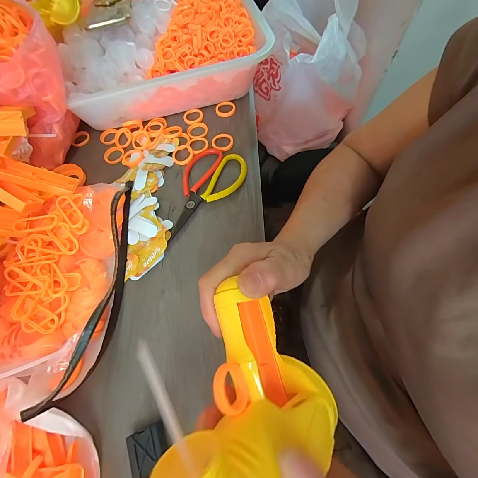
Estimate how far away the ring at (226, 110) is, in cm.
44.5
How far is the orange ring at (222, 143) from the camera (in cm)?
40.5
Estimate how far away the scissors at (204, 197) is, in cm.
35.9
